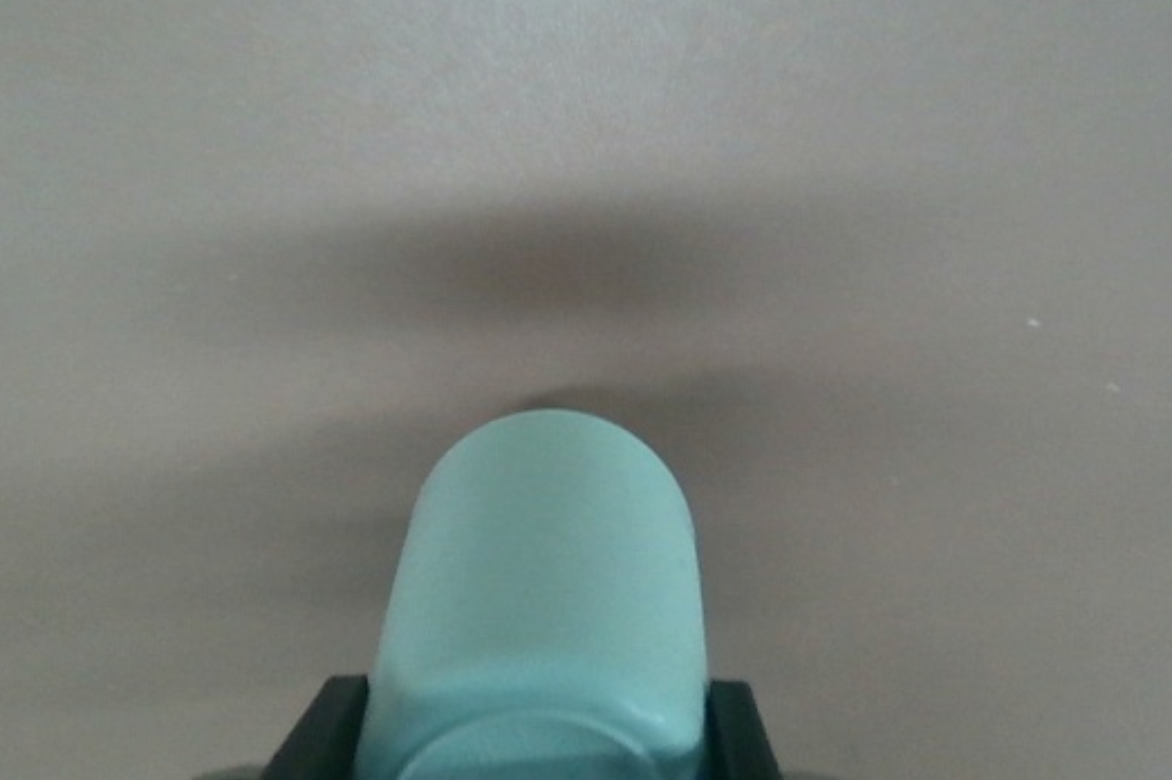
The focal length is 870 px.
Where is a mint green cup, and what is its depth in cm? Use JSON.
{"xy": [529, 778], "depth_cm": 13.1}
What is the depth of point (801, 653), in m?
0.272
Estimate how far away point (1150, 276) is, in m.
0.239
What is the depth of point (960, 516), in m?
0.259
